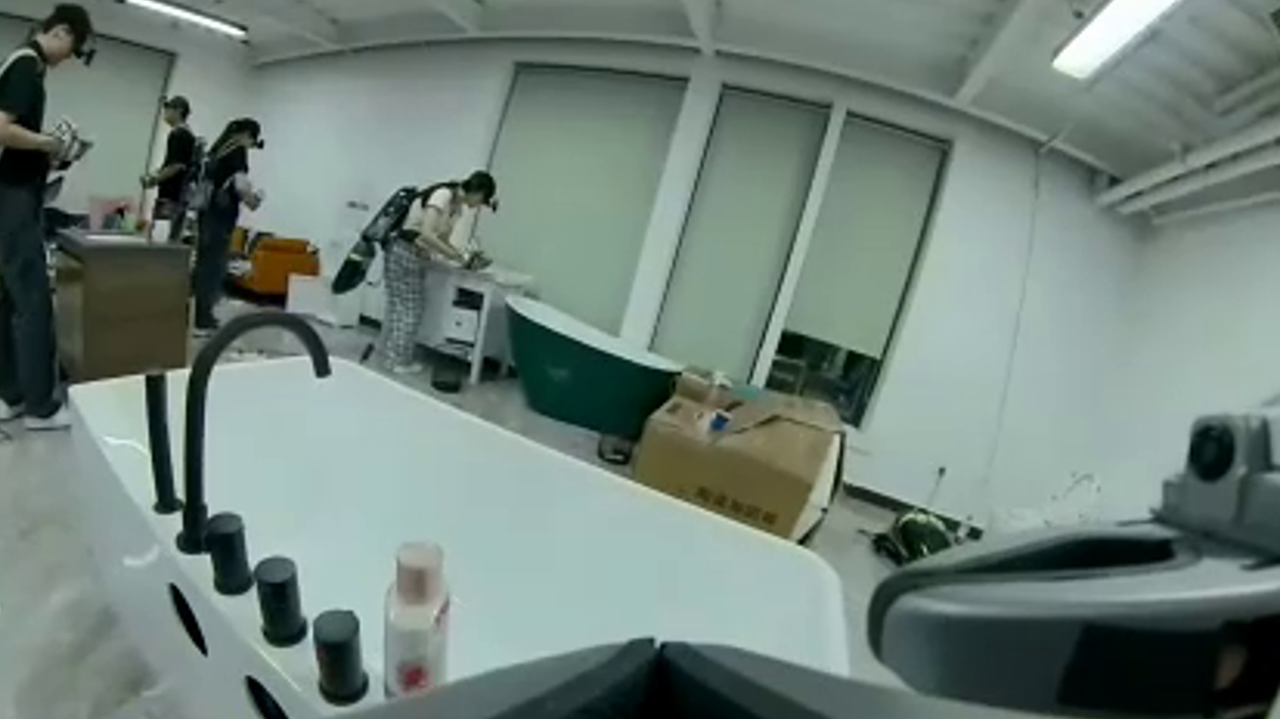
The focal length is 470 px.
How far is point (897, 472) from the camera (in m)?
3.228
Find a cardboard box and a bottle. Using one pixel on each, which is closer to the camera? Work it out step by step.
Cardboard box: at (763, 463), depth ≈ 189.7 cm
Bottle: at (419, 602), depth ≈ 28.6 cm
Depths: 28.6 < 189.7
Closer to the camera: bottle
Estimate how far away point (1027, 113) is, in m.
2.395
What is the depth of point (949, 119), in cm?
271.9
